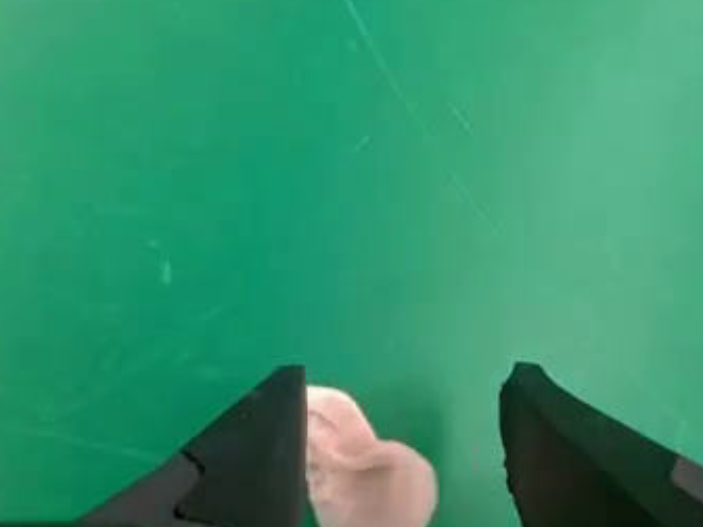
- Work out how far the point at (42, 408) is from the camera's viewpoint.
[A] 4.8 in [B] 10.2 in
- [A]
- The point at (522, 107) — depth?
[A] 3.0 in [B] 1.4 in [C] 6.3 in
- [C]
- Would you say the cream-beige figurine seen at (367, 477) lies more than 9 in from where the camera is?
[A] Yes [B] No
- [B]
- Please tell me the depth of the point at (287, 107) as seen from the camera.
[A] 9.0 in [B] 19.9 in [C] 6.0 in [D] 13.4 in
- [C]
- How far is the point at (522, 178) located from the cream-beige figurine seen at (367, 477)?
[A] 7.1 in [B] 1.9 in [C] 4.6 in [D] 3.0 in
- [D]
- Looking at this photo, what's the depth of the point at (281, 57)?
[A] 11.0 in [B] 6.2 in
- [B]
